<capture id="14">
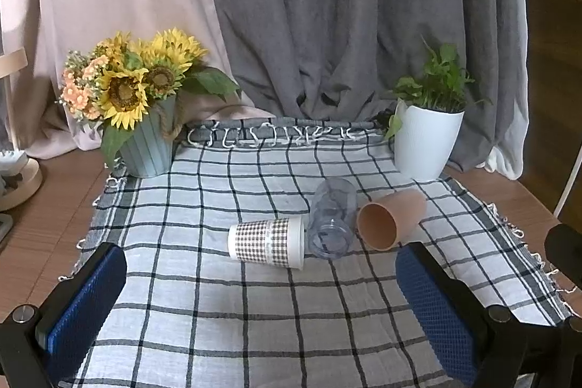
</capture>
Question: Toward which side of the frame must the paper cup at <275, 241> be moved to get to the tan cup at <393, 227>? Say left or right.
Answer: right

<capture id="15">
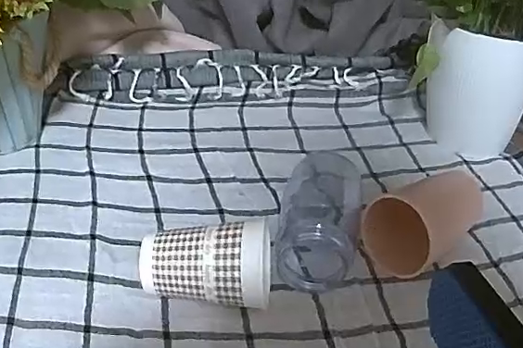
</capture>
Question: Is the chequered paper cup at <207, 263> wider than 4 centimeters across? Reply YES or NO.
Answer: YES

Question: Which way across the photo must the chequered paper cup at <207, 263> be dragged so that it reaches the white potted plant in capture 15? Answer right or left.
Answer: right

